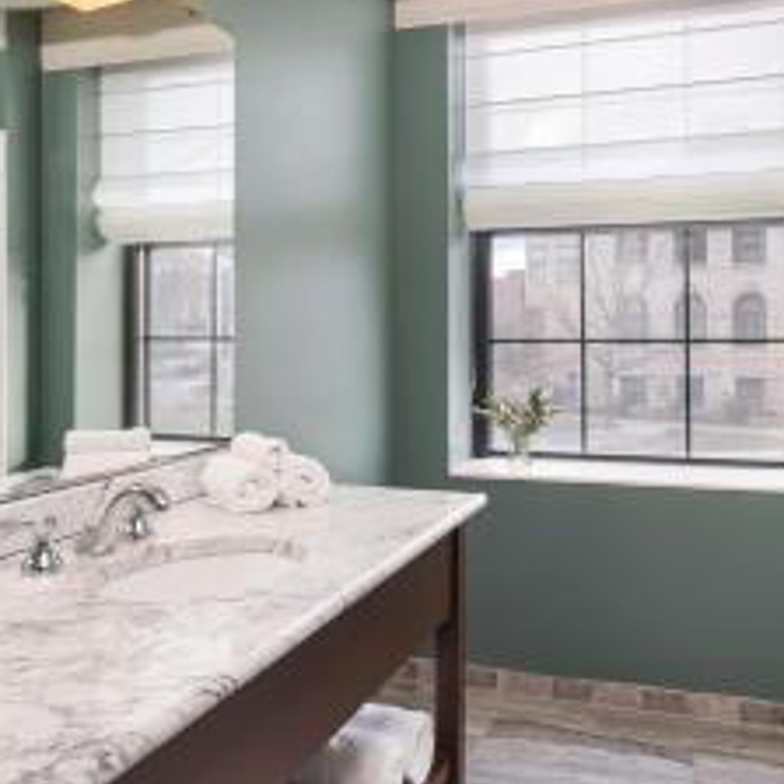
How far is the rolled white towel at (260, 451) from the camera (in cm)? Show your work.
Opposite edges: (230, 439), (290, 453)
Real size ≈ 12.4 cm
Size in pixels = sqrt((290 - 230)^2 + (453 - 439)^2) = 62 px
Focal length ≈ 920 px
Depth = focal length * real size / size in pixels = 920 * 12.4 / 62 = 184.0 cm
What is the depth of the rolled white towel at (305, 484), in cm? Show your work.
Opposite edges: (278, 484), (333, 484)
Real size ≈ 11.0 cm
Size in pixels = 333 - 278 = 55 px
Depth = focal length * real size / size in pixels = 920 * 11.0 / 55 = 184.0 cm
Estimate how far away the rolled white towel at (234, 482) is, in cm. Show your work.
Opposite edges: (199, 480), (277, 480)
Real size ≈ 15.2 cm
Size in pixels = 277 - 199 = 78 px
Depth = focal length * real size / size in pixels = 920 * 15.2 / 78 = 179.3 cm
